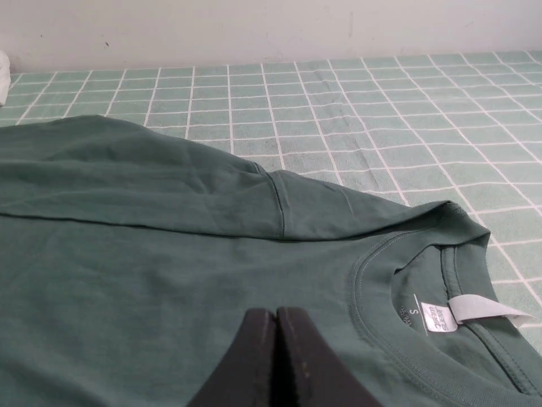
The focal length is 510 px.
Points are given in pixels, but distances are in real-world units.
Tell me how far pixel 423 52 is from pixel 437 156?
0.327 metres

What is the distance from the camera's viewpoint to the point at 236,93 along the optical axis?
650mm

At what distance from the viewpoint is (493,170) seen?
47.9 centimetres

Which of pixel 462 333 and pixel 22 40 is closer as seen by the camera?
pixel 462 333

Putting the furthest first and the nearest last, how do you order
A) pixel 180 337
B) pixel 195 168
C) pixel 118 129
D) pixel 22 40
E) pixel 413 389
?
1. pixel 22 40
2. pixel 118 129
3. pixel 195 168
4. pixel 180 337
5. pixel 413 389

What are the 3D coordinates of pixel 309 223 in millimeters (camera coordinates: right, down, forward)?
(30, 15, 401)

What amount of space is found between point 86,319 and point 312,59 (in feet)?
1.812

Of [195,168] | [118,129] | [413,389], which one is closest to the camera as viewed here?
[413,389]

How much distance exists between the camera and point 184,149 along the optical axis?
1.588 ft

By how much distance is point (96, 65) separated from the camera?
737 mm

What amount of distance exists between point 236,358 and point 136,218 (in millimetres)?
339

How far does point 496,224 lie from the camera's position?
407mm

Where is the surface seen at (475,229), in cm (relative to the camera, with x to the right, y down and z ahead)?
(15.0, 1.9, 38.0)

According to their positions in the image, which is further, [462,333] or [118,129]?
[118,129]

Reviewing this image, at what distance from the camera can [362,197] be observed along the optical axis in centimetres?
42.4

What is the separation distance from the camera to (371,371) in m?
0.283

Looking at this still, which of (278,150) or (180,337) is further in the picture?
(278,150)

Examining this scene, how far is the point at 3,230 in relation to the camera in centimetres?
40.1

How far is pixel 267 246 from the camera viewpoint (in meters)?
0.383

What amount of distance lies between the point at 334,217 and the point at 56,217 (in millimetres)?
226

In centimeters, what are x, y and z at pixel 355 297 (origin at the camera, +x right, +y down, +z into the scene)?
(5.6, 6.2, 33.6)

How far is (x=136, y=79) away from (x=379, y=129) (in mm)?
342

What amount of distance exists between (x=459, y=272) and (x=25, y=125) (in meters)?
0.461
